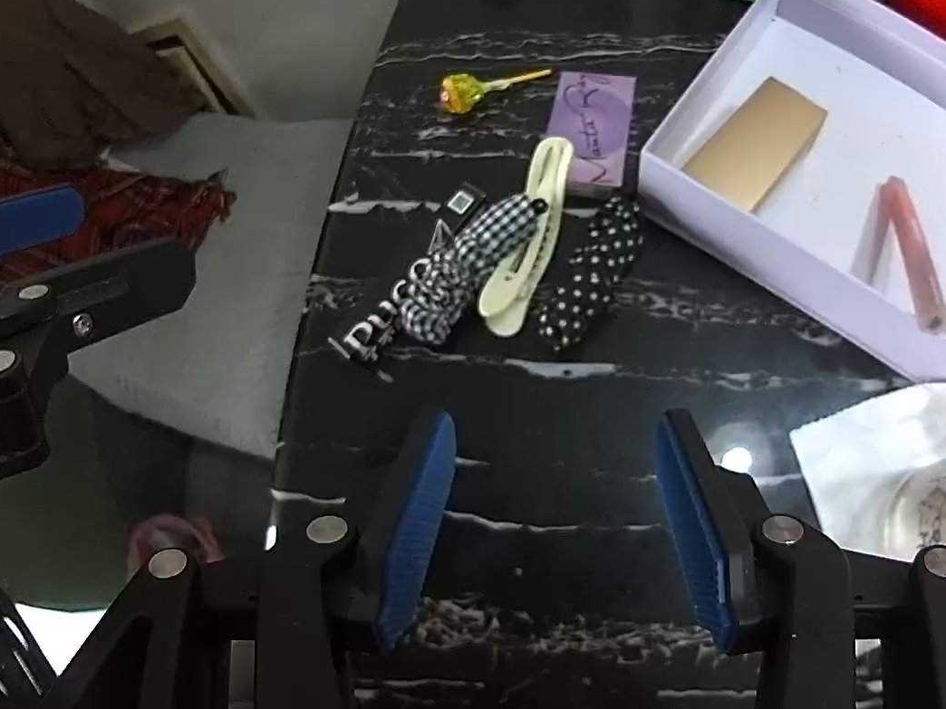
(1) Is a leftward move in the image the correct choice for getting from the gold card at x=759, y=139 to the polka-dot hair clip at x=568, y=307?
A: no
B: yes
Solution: B
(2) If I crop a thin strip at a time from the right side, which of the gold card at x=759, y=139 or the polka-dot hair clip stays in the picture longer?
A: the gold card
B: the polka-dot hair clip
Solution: B
